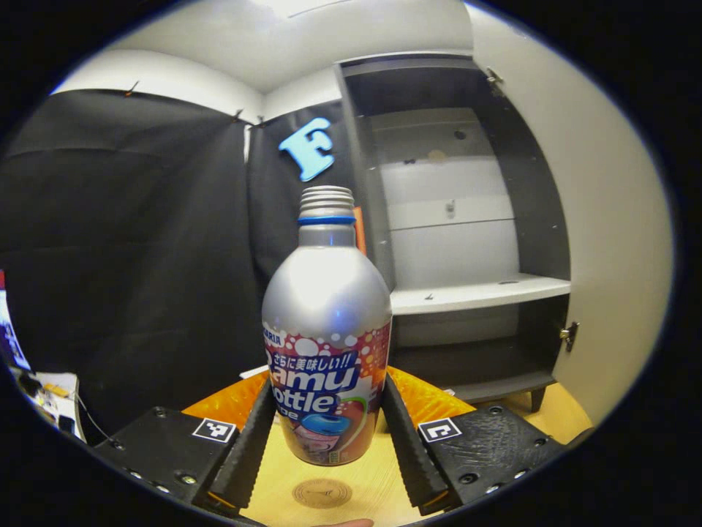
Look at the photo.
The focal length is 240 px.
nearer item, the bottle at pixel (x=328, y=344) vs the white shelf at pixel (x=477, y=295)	bottle
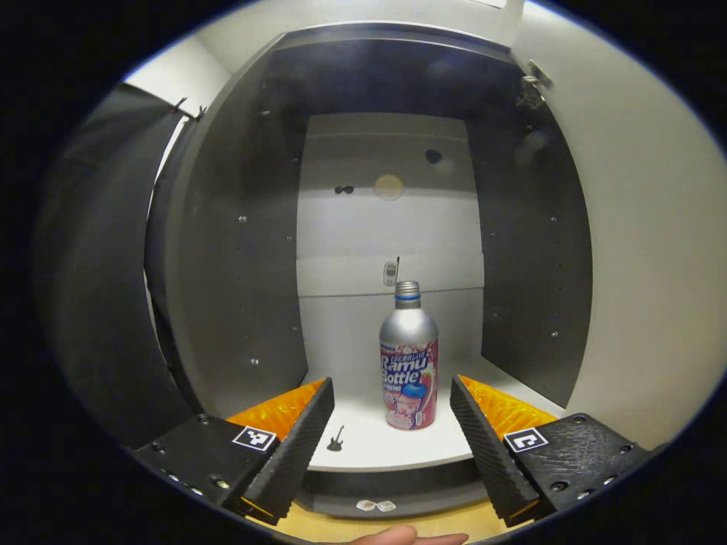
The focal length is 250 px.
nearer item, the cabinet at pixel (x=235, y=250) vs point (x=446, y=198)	cabinet at pixel (x=235, y=250)
